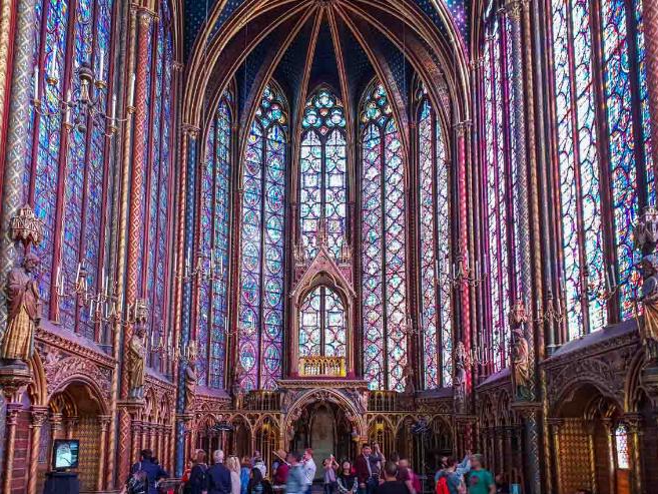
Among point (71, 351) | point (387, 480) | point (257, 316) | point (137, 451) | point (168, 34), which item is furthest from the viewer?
point (257, 316)

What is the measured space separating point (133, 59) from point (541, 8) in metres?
11.3

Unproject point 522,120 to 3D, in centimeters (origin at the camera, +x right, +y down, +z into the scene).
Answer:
(522, -341, 2246)

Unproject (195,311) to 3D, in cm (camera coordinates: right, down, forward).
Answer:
(-499, 240, 3116)

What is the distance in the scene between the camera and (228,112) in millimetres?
37523

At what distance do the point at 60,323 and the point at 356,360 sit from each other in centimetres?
1958

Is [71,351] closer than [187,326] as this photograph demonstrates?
Yes

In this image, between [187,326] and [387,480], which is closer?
[387,480]

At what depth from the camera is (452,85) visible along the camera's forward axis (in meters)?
32.0

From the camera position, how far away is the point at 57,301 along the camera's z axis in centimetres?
1738

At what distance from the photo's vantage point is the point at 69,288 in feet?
61.9

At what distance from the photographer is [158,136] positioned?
27.5m

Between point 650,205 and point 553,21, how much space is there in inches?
352

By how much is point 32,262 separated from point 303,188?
25701 mm

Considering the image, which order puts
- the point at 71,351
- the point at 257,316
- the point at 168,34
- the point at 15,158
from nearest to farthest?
the point at 15,158 < the point at 71,351 < the point at 168,34 < the point at 257,316

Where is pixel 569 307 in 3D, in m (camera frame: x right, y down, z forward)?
(5.84, 1.46, 20.23)

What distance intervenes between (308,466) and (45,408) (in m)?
5.24

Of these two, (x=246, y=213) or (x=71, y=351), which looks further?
(x=246, y=213)

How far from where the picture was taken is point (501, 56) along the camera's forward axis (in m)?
26.7

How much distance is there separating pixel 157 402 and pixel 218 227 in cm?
1155

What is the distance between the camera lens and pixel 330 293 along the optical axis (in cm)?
3613

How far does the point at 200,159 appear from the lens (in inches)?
1307

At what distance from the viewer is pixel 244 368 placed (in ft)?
116
